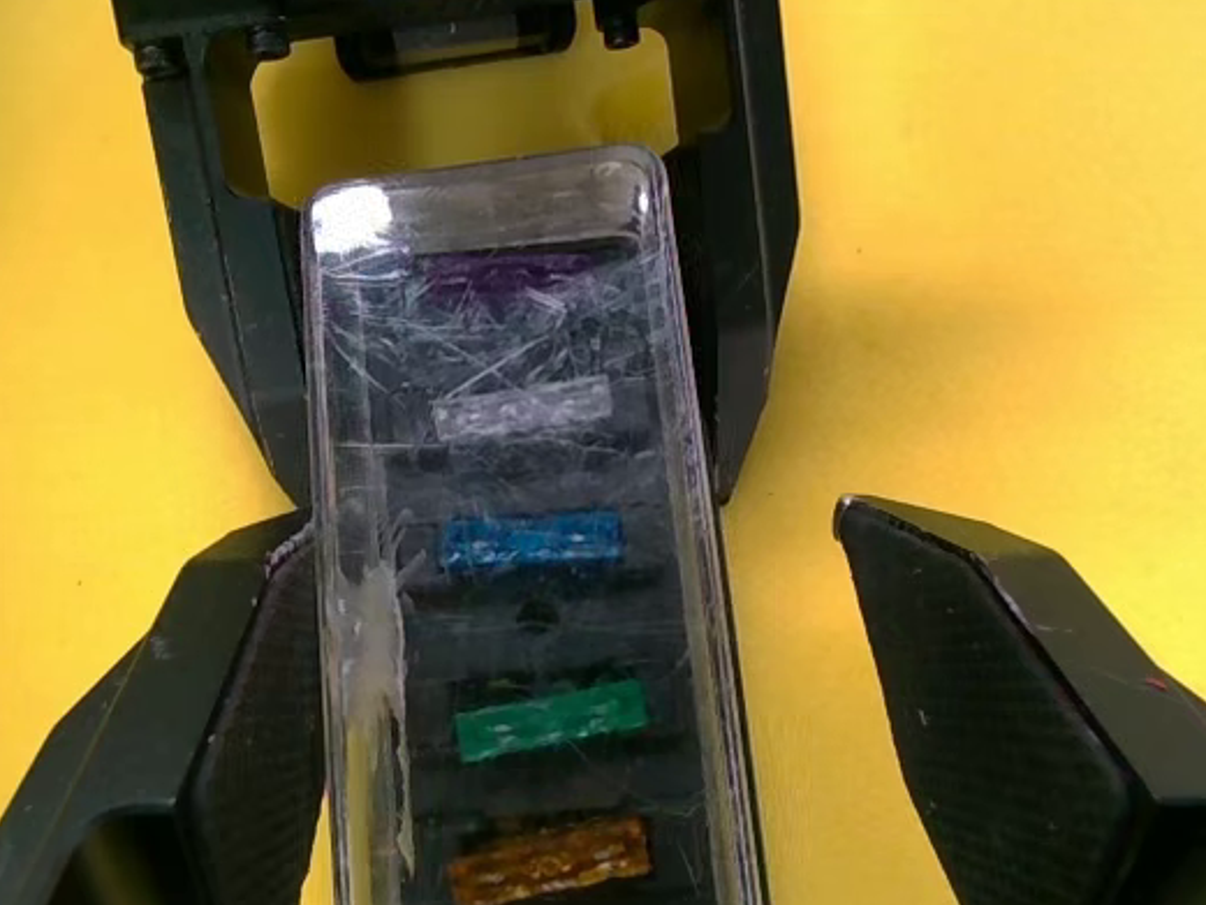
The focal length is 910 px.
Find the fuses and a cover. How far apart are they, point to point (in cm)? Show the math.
Fuses: at (554, 718), depth ≈ 9.1 cm
Cover: at (517, 572), depth ≈ 9.2 cm
Difference in the image plane ≈ 1.5 cm
Depth difference = 9.2 − 9.1 = 0.1 cm
Total distance = √(difference in the image plane² + depth difference²) = √(1.5² + 0.1²) = 1.5 cm
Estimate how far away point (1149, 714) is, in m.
0.063
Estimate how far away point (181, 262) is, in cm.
11.4
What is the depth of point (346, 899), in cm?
9.0
